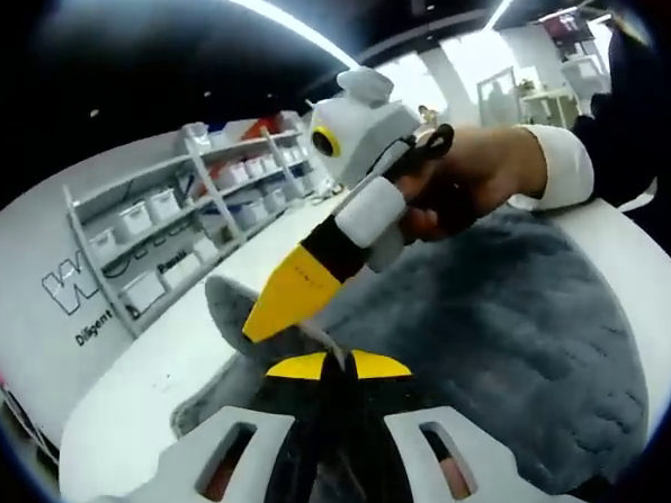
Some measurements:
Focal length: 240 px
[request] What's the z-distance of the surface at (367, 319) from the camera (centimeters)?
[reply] About 18.2 centimeters.
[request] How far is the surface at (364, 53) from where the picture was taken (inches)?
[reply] About 147.7 inches.
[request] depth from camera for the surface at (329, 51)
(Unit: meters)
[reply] About 2.752 meters.
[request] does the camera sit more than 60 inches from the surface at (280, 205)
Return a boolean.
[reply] True
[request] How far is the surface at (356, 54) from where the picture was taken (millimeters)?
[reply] About 3753 millimeters.
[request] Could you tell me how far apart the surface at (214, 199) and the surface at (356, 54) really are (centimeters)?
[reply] About 426.3 centimeters.
